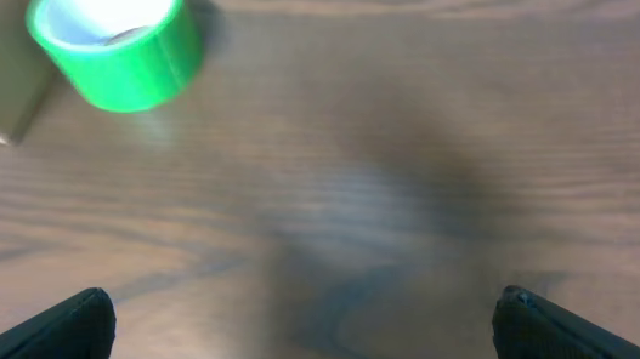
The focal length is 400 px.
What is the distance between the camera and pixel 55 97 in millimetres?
251

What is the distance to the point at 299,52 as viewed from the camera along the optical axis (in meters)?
0.266

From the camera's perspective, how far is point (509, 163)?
0.225 metres

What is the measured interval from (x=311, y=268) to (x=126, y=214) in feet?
0.350

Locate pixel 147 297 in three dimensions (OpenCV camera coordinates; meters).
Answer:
(-0.086, 0.059, 0.192)

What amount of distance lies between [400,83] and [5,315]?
253mm

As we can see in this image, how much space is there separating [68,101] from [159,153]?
3.19 inches

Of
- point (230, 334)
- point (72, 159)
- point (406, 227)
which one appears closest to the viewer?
point (230, 334)

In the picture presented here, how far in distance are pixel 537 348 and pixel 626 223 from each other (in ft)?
0.565

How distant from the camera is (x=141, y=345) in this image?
0.597ft

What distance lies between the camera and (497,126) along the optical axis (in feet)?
0.777

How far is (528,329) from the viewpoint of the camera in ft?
0.272

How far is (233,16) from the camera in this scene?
0.284m

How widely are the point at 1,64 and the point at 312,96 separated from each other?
190 mm

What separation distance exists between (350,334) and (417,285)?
4.0 cm

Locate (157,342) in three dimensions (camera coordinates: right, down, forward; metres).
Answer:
(-0.077, 0.077, 0.183)

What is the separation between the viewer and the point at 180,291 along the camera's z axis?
194 mm

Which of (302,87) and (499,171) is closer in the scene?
(499,171)

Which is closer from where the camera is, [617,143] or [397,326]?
[397,326]

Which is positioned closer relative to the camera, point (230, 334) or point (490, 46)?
point (230, 334)

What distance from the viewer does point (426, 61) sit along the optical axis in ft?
0.858

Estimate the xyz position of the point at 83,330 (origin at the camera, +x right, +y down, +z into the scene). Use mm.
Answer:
(-51, 32, 82)

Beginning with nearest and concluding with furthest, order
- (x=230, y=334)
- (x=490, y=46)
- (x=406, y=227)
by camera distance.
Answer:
(x=230, y=334), (x=406, y=227), (x=490, y=46)
